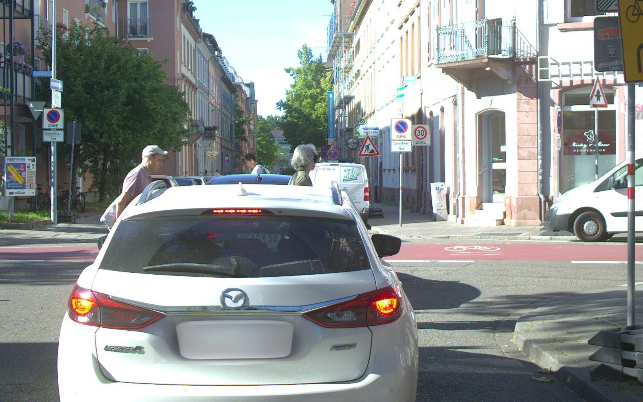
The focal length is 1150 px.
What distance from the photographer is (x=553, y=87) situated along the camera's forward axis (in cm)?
2893

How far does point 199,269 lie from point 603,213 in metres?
19.4

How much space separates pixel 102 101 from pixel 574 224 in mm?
22667

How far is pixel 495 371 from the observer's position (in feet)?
29.7

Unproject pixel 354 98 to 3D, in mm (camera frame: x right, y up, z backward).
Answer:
(2258, 6268, -73463)

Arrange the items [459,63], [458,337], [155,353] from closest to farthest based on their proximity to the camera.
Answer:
[155,353] → [458,337] → [459,63]

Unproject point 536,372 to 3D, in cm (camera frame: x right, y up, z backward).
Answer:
(170, -136, -898)

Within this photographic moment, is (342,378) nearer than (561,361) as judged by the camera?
Yes

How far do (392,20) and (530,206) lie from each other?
29414mm

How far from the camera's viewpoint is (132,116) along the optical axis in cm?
4299

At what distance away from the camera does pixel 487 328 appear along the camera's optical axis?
11.3 meters

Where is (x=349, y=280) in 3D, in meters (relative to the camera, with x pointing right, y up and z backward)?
(0.14, -0.39, -5.35)

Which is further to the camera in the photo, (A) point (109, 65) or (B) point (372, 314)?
(A) point (109, 65)

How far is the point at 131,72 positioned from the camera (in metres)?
44.1

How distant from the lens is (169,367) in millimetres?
5140

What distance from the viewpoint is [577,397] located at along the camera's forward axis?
26.4 feet

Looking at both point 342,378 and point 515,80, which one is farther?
point 515,80

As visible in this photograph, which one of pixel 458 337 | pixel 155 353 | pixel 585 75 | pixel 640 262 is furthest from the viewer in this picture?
pixel 585 75

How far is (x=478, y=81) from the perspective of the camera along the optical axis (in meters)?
30.5

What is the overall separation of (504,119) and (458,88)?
4.20 metres

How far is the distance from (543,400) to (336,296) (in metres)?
3.29

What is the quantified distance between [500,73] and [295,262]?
2552 centimetres

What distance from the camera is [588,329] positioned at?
34.4ft
